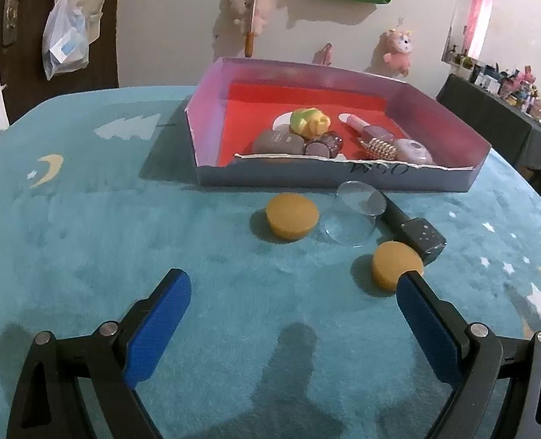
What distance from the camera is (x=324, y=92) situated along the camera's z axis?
1.214 feet

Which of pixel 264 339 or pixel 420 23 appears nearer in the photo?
pixel 264 339

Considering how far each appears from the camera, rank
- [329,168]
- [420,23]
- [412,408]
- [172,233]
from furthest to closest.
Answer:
[420,23]
[329,168]
[172,233]
[412,408]

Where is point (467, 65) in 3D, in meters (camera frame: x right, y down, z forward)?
(1.121, -0.872, 1.030)

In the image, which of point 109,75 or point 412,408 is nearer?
point 412,408

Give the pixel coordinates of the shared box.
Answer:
(338,178)

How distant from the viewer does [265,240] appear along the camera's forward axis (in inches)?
7.49

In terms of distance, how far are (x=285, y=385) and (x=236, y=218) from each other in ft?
0.41

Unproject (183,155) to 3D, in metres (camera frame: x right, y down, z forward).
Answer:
(-0.089, -0.064, 0.258)

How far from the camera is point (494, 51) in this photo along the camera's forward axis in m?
0.97

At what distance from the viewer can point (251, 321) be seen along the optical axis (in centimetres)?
14.5

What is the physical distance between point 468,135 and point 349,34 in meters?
1.12

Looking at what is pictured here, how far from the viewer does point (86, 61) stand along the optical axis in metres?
0.64

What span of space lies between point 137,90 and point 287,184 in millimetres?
365

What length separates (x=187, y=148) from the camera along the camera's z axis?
268 mm

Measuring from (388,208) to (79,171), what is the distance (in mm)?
299

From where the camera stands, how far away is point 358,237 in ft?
0.64

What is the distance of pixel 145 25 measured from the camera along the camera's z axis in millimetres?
927

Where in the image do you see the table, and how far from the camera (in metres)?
(78, 225), 0.176 metres
